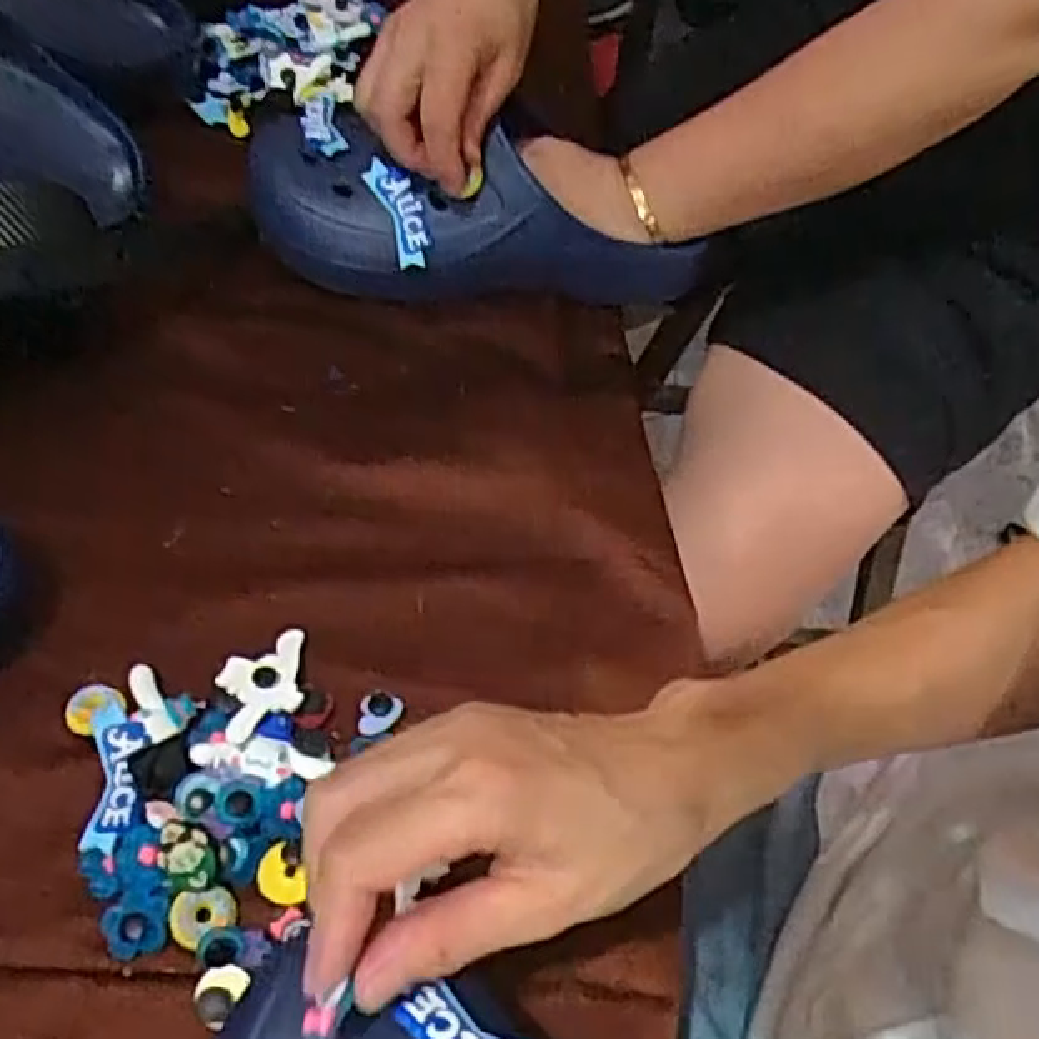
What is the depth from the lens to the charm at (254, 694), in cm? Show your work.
Edge pixels: (302, 630), (228, 742)
Physical size across the view ≈ 5.8 cm
Size in pixels = sqrt((302 - 228)^2 + (742 - 630)^2) = 134 px
Focal length ≈ 1040 px
Depth = focal length * physical size / size in pixels = 1040 * 5.8 / 134 = 45.0 cm
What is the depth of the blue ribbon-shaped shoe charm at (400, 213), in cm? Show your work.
Edge pixels: (375, 155), (423, 269)
Physical size across the view ≈ 6.9 cm
Size in pixels = sqrt((423 - 375)^2 + (269 - 155)^2) = 124 px
Depth = focal length * physical size / size in pixels = 1040 * 6.9 / 124 = 57.9 cm
